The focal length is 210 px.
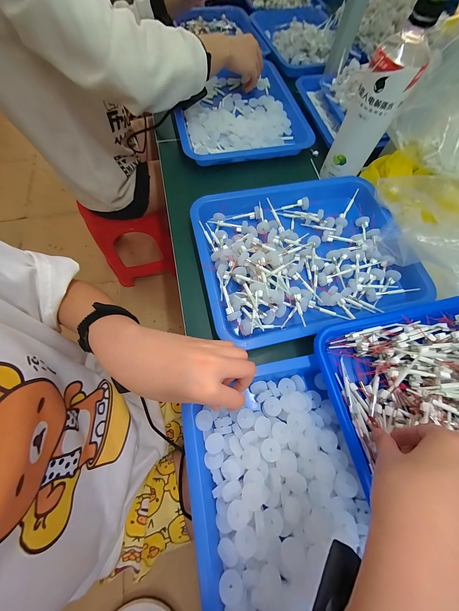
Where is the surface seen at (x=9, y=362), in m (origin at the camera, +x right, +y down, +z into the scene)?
(-0.210, 0.055, 0.206)

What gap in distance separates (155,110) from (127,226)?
49.6cm

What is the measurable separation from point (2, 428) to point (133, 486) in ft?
0.83

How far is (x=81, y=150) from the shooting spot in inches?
19.60

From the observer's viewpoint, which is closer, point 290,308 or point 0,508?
point 0,508

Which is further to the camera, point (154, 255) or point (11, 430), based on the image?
point (154, 255)

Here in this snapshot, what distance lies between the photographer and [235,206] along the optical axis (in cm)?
37.6

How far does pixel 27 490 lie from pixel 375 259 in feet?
1.70

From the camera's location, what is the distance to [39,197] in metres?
1.32

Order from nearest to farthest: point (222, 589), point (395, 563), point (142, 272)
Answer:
point (395, 563), point (222, 589), point (142, 272)

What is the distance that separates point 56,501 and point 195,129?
65.3cm

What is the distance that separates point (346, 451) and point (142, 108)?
0.59 meters

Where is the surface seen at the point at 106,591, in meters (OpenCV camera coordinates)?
(-0.430, 1.006, 0.754)

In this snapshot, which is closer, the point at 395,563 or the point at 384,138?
the point at 395,563

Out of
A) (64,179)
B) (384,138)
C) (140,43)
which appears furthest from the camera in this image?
(64,179)

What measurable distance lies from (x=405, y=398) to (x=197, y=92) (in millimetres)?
602

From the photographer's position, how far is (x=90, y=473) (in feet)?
1.00

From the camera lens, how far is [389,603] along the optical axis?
0.10m

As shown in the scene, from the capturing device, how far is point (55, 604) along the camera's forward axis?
21.3cm

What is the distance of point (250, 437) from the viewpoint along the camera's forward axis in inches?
9.41

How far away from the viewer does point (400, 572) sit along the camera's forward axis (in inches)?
4.28

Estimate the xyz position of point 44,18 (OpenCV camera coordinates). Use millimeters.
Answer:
(-247, -385, 290)

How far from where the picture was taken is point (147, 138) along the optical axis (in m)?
0.61
